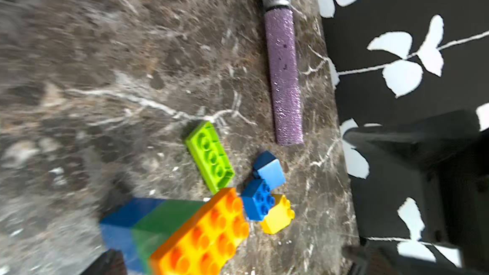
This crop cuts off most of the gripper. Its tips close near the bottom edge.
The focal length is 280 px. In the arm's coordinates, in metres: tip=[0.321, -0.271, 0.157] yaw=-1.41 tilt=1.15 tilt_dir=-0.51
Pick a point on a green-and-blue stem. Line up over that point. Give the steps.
Green-and-blue stem: pixel (147, 226)
Going straight down, the gripper lands at: (57, 234)
Gap right in the image ≈ 0.028 m
Gap up in the image ≈ 0.005 m
Image right, in the arm's axes = (cos(yaw), sin(yaw)) = (cos(-1.41), sin(-1.41)) = (0.160, -0.987)
Image up, in the arm's axes = (-sin(yaw), cos(yaw)) = (0.987, 0.160)
Move = gap right * image right + gap up * image up = 0.028 * (0.160, -0.987) + 0.005 * (0.987, 0.160) = (0.009, -0.027) m
New position = tip + move = (0.321, -0.271) + (0.009, -0.027) = (0.330, -0.298) m
Length of the move = sqrt(0.009^2 + (-0.027)^2) = 0.028 m
Already lined up (within 0.02 m)? 0.028 >= 0.02, so no
